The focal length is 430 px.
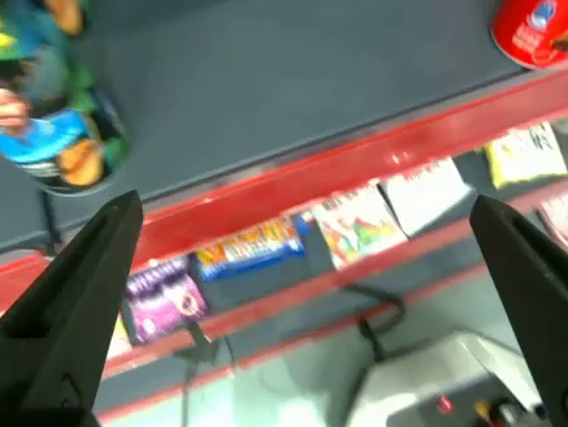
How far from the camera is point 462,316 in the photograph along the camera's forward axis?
1097 mm

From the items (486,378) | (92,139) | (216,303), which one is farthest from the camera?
(486,378)

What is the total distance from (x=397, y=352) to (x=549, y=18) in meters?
0.924

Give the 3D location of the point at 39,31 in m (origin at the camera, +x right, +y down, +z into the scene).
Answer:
(-0.104, -0.077, 0.181)

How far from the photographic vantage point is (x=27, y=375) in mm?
69

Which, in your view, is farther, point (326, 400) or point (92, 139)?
point (326, 400)

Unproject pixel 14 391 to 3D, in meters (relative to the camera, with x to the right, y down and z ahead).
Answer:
(-0.043, 0.028, 0.066)

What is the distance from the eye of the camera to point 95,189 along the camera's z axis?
10.40 inches

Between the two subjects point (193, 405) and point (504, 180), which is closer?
point (504, 180)

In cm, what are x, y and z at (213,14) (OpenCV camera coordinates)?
(-5.3, -14.8, 32.3)

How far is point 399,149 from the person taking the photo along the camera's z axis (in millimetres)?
293

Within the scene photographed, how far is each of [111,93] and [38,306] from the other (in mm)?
246

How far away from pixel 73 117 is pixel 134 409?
96.1 centimetres

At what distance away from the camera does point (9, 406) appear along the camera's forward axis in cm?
6.3

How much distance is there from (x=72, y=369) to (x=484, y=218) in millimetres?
111

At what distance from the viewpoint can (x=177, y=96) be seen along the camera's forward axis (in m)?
0.294

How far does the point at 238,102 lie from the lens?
0.292m

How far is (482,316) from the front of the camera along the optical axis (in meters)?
1.100

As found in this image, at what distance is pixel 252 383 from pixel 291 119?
0.912 metres

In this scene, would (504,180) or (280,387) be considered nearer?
(504,180)

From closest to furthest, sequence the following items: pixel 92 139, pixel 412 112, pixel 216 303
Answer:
pixel 92 139 < pixel 412 112 < pixel 216 303

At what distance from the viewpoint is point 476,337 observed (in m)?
1.012

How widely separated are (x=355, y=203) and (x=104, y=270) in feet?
1.965
